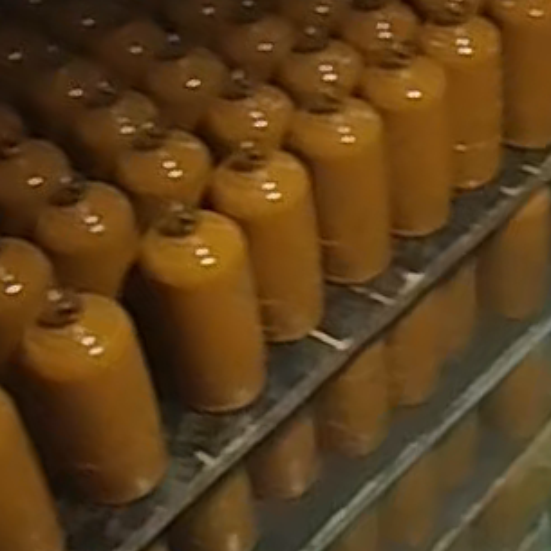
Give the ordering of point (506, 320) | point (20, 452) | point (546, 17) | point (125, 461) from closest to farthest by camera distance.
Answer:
point (20, 452) < point (125, 461) < point (546, 17) < point (506, 320)

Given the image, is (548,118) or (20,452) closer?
(20,452)

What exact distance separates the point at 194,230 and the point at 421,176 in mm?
274

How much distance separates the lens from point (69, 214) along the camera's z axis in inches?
36.79

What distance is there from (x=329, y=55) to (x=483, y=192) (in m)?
0.200

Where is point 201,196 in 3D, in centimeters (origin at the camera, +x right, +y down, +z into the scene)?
(-6.2, -6.7, 97.9)

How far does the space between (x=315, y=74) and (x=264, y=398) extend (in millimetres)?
305

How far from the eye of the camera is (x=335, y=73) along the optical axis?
3.493 feet

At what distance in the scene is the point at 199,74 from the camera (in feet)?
3.568

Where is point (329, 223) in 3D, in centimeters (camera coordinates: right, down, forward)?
(4.7, -4.6, 101.7)

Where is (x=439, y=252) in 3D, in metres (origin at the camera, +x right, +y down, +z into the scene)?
(0.153, -0.022, 1.085)

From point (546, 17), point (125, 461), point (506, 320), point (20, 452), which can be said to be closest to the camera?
point (20, 452)

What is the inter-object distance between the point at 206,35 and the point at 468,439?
54.0cm

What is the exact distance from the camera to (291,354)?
1012 mm

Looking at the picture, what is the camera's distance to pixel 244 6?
111.0cm

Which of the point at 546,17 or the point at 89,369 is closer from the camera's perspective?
the point at 89,369

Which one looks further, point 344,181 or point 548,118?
point 548,118

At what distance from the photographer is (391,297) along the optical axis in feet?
3.476

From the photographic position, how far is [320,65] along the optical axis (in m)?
1.072

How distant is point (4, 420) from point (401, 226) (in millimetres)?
433

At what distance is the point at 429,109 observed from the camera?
103.0 centimetres

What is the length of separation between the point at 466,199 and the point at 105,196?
0.367 m

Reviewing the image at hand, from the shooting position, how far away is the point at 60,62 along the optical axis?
1130mm
